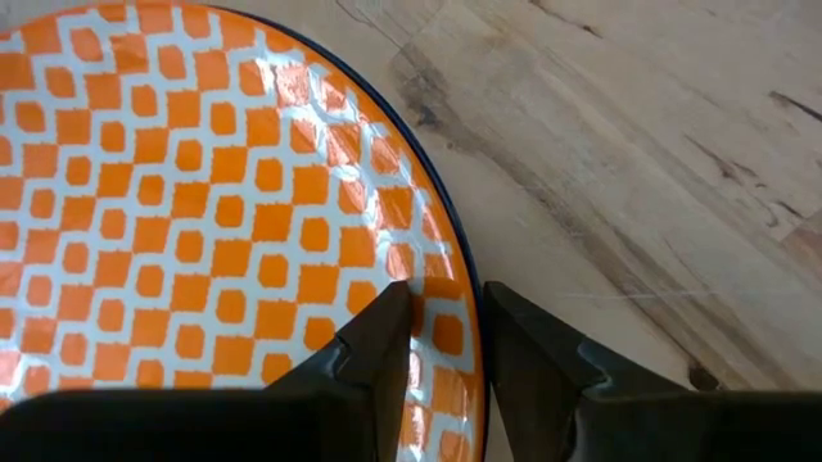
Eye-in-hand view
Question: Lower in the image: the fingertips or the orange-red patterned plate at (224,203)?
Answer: the fingertips

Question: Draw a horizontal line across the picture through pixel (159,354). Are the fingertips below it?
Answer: no

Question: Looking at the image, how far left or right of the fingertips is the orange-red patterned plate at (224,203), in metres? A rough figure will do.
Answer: left by 0.06 m

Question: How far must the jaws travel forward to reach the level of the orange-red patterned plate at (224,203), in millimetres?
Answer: 19 mm

